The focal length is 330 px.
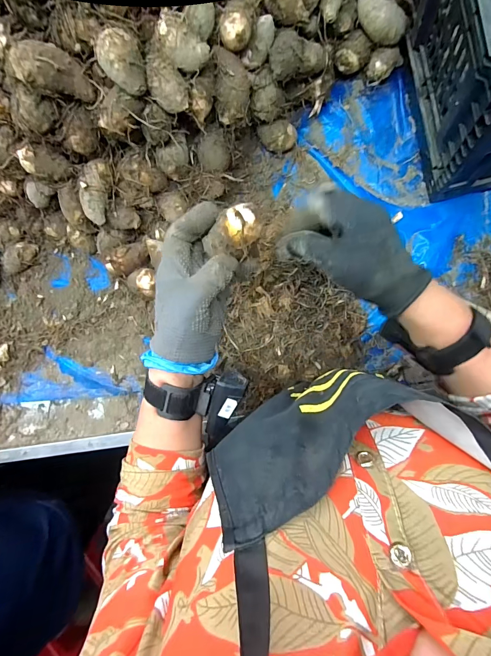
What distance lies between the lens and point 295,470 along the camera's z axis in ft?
0.770

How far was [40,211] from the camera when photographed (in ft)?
1.666

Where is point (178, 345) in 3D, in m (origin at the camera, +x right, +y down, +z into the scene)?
(-0.061, 0.016, 0.302)

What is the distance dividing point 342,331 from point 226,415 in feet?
0.708

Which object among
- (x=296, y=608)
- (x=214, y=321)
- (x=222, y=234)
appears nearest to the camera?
(x=296, y=608)

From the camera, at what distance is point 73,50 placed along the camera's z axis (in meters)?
0.356

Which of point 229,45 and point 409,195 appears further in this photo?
point 409,195

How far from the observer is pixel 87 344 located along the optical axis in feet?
1.736

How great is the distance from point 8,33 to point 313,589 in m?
0.548

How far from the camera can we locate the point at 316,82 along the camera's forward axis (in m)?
0.478

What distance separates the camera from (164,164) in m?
0.441

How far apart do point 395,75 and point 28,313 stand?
67.6 cm

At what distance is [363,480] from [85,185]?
18.00 inches

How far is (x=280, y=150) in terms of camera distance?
49.2cm

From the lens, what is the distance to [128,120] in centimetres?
37.3

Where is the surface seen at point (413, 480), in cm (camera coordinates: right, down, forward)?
(10.8, 9.8, 21.6)

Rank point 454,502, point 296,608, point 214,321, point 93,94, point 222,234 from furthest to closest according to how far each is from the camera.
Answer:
point 93,94
point 214,321
point 222,234
point 454,502
point 296,608

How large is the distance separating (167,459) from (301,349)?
0.744 feet

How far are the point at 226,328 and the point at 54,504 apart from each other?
1.634ft

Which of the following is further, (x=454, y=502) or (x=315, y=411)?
(x=315, y=411)

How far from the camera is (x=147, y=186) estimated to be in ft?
1.419

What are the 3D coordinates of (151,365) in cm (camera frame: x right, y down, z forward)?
(-8.9, 3.6, 31.4)
